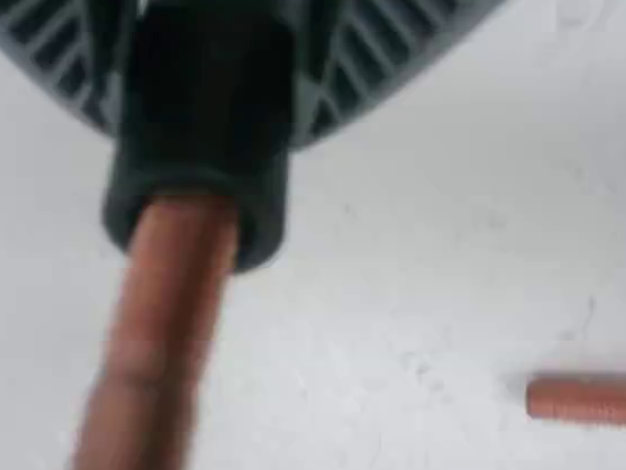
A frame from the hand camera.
Prompt: What's the straight distance from pixel (x=213, y=5) over to the black sleeve near (x=205, y=141) (m)?
Response: 0.021 metres

Prompt: Can you tell how far pixel (x=171, y=59) is from the camera (m)?
Response: 0.065 metres

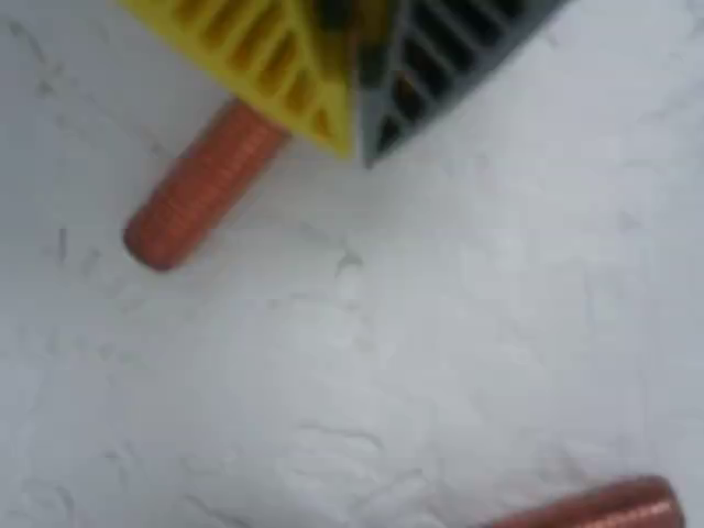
Prompt: Can you tell how far pixel (x=702, y=188) is from the camera (m)?
Response: 0.136 metres

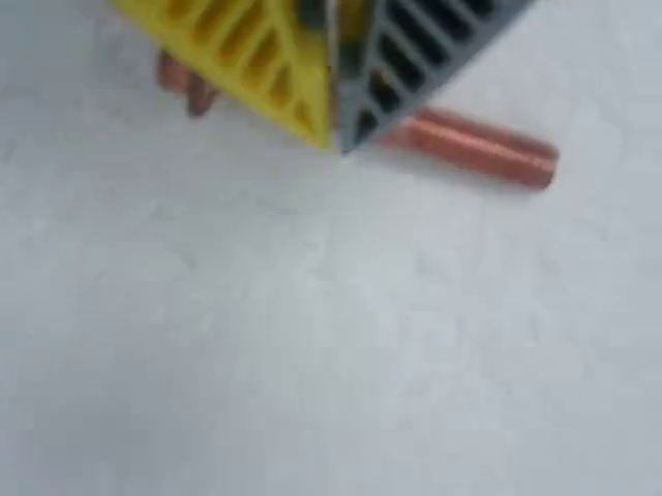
Prompt: Can you tell how far pixel (x=50, y=392) is from the camera (m)?
Response: 0.168 metres

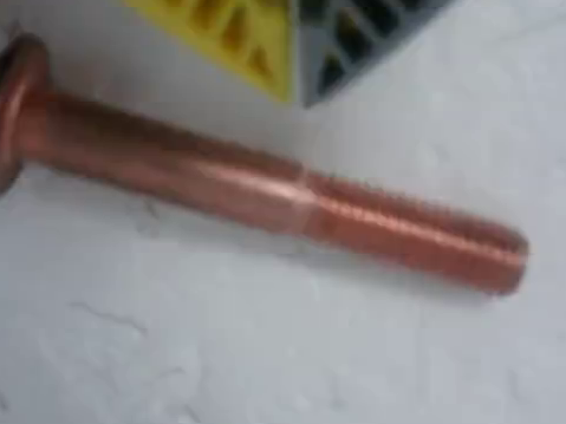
Prompt: Can you tell how far pixel (x=10, y=419) is from the camera (m)?
Response: 0.137 metres

